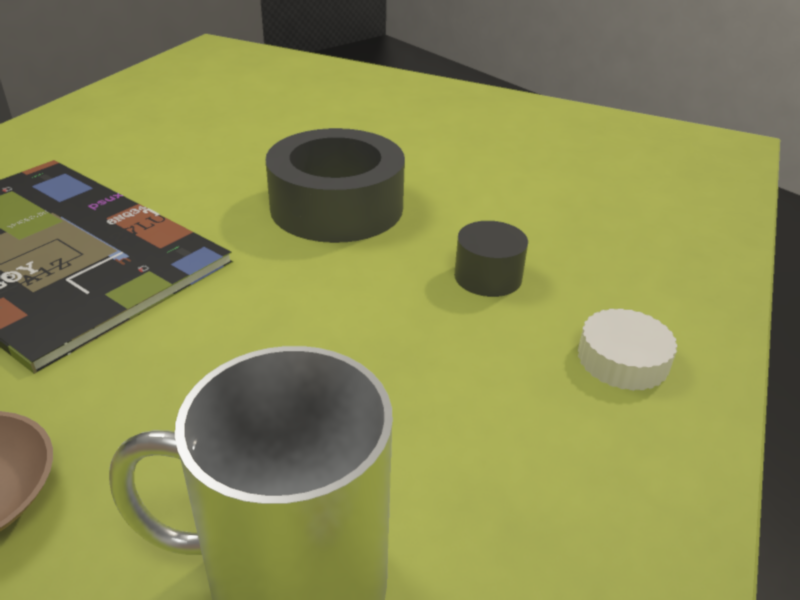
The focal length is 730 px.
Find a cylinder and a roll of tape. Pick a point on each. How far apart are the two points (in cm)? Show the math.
Cylinder: at (490, 258), depth ~ 51.2 cm
Roll of tape: at (335, 198), depth ~ 56.0 cm
Difference in the image plane ~ 12.4 cm
Depth difference = 56.0 - 51.2 = 4.8 cm
Straight-line distance = sqrt(difference in the image plane**2 + depth difference**2) = sqrt(12.4**2 + 4.8**2) = 13.3 cm
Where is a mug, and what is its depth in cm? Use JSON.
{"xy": [277, 450], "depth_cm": 34.2}
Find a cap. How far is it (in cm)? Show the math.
Location: (627, 349)
Edge pixels: (581, 335), (671, 362)
Size in pixels = sqrt((671 - 581)**2 + (362 - 335)**2) = 94 px
Physical size ~ 5.7 cm
Depth = focal length * physical size / size in pixels = 730 * 5.7 / 94 = 44.3 cm
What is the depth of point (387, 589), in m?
0.343
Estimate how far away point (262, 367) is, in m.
0.309
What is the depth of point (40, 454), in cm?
38.3
